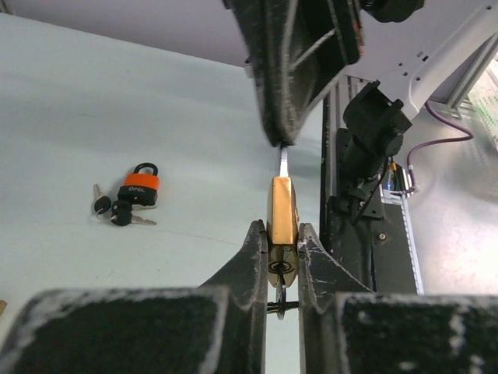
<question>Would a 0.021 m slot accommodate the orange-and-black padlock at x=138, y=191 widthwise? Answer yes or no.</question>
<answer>no</answer>
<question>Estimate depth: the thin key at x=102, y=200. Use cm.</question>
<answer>Around 42.5 cm.</answer>
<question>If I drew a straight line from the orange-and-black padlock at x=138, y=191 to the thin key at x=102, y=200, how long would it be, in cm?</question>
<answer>Around 4.8 cm.</answer>
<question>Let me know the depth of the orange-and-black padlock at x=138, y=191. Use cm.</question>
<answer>Estimated at 42.8 cm.</answer>
